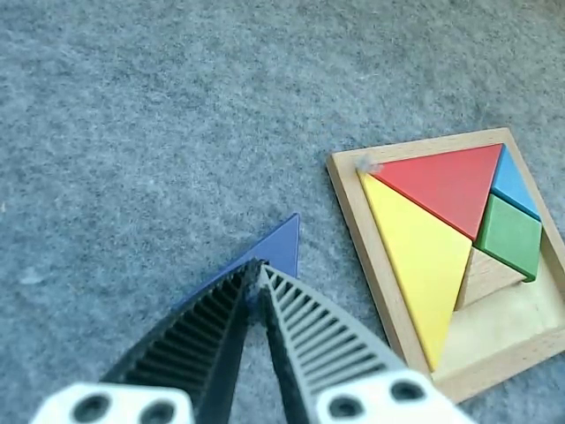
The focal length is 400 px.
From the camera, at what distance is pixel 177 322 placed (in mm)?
100

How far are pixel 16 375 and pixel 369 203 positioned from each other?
0.149 m

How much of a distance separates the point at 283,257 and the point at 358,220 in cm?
4.0

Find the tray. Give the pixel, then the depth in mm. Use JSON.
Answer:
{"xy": [363, 238], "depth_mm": 176}

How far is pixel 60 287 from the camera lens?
142 millimetres

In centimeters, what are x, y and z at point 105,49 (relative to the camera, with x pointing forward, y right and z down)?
(17.9, -7.9, -7.3)

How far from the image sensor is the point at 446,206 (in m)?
0.191

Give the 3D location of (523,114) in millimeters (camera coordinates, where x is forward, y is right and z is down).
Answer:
(251, 151, -61)

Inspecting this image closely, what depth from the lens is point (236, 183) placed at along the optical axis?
0.177m

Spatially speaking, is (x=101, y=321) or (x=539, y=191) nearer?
(x=101, y=321)

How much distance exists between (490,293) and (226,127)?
145 mm

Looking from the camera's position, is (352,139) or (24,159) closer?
(24,159)

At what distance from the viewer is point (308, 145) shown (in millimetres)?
195

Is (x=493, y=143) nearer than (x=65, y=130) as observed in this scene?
No

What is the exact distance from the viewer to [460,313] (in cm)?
18.0

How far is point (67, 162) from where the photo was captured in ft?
0.517

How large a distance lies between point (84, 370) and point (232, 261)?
6.3cm

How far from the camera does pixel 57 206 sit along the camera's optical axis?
0.496 feet

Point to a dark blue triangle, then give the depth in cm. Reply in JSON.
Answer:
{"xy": [278, 247], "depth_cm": 16.4}
